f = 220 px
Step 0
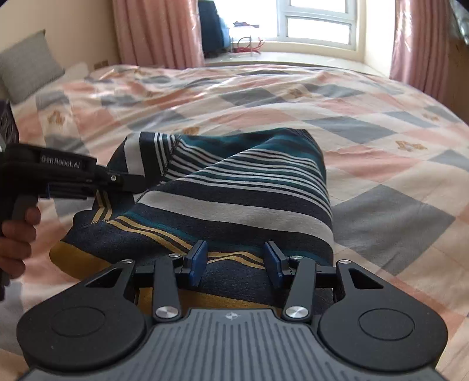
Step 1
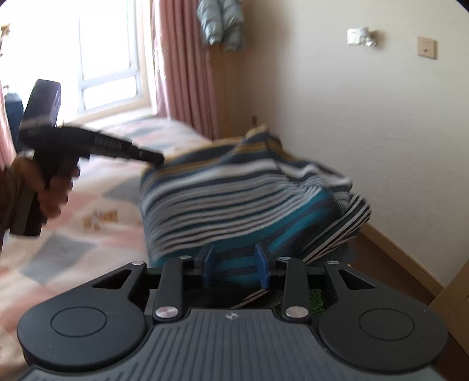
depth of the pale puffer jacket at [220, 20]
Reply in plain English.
I'd say 118.9 centimetres.
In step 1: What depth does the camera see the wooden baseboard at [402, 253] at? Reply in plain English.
Close to 88.7 centimetres.
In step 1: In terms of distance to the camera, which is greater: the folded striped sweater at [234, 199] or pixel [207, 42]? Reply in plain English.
Pixel [207, 42] is farther.
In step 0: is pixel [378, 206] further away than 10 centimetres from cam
yes
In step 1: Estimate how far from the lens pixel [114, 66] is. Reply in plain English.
Estimated at 194.4 centimetres.
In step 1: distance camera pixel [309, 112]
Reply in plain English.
Depth: 129.1 centimetres.
